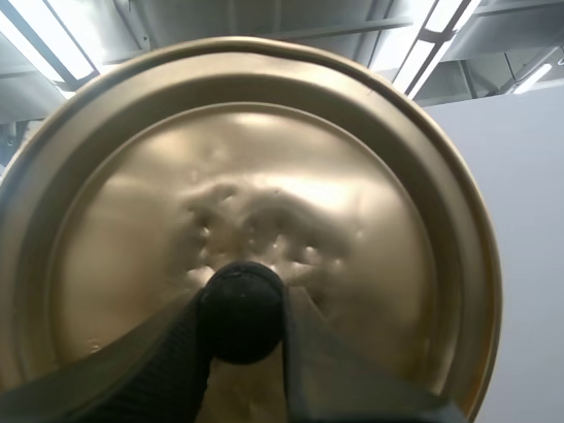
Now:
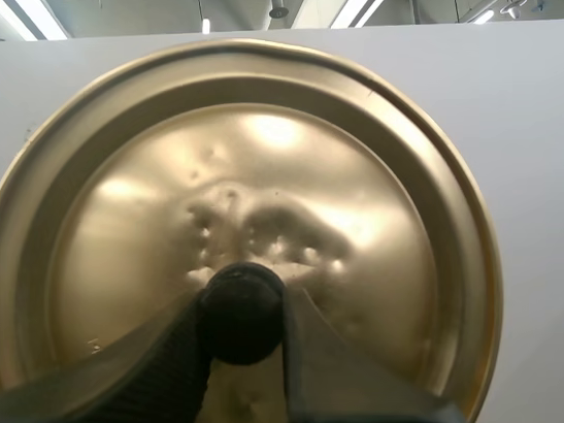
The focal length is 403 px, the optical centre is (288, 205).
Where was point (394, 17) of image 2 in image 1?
[446, 83]
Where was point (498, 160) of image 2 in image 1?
out of view
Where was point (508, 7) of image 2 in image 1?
out of view
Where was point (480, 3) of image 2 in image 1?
[535, 58]
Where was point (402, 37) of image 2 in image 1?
[467, 110]
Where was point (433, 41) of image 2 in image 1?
[500, 110]
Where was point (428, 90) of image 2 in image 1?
[502, 158]
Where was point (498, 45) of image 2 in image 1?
out of view
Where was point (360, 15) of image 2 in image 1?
[412, 86]
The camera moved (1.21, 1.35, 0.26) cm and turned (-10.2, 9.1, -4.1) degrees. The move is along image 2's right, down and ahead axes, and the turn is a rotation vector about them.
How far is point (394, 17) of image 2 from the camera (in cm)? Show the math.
In image 1: (446, 83)
Lens distortion: small
With the camera's turn undone = (446, 83) rotated by (10.2, -9.1, 4.1) degrees = (395, 18)
Shift in x = 395 - 394 = 1 px, too small to triangulate
Depth by eye ~ 355.6 cm
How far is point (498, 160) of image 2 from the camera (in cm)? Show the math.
In image 1: out of view, so can't triangulate
Depth by eye ~ 47.3 cm
